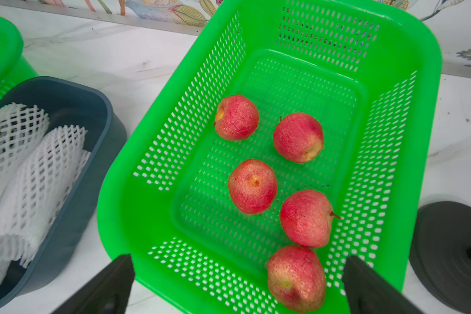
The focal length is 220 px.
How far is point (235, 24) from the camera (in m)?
0.309
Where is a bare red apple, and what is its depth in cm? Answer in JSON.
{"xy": [297, 278], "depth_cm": 20.8}
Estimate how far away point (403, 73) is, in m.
0.275
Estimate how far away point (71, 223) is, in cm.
25.4
